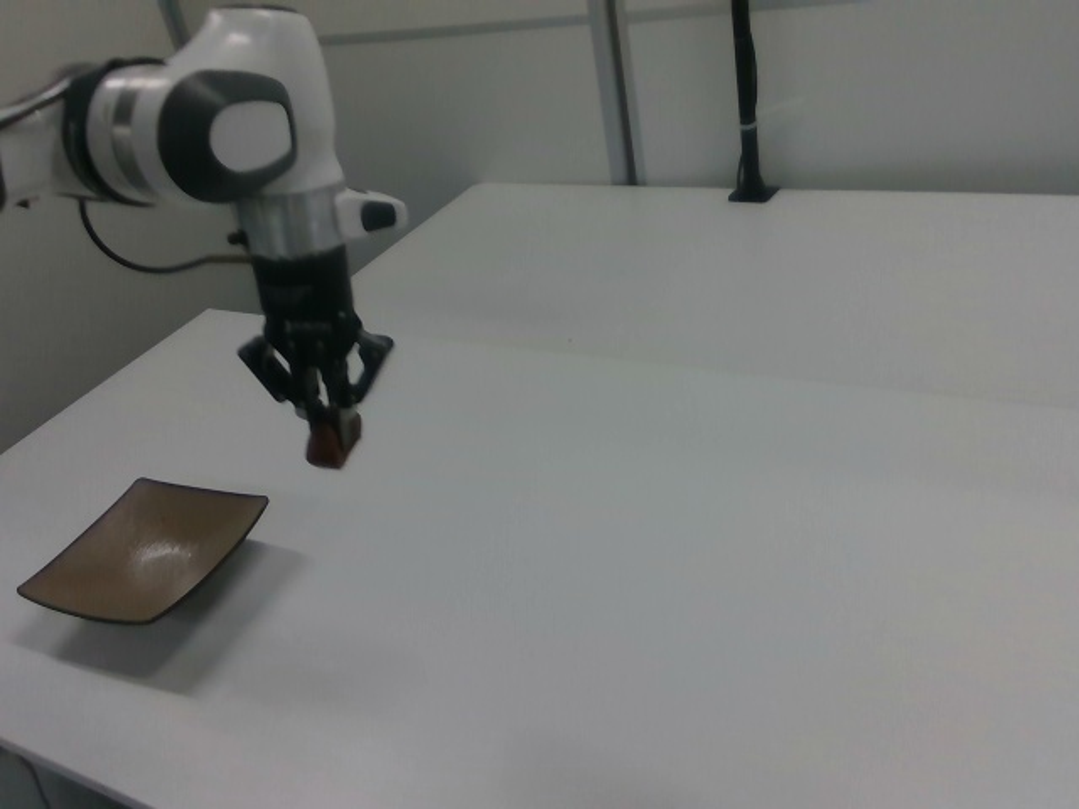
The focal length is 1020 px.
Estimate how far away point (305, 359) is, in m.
0.858
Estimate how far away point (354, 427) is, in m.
0.890
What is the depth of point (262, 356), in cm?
86.6
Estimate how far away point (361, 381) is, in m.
0.856
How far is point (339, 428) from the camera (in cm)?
88.0
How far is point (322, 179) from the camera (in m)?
0.783
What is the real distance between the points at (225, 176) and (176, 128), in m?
0.043
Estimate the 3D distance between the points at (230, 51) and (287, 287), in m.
0.181
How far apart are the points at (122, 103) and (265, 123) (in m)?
0.093
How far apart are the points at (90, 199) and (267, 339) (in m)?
0.172
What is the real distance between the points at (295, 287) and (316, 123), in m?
0.126
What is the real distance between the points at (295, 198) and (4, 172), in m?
0.195
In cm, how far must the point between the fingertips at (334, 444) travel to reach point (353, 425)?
2.9
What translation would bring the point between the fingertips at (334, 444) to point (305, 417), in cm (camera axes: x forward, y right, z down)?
-1.4, -2.2, -2.4
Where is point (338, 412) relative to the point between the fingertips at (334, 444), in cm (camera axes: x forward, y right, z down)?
-2.6, 0.8, -2.8
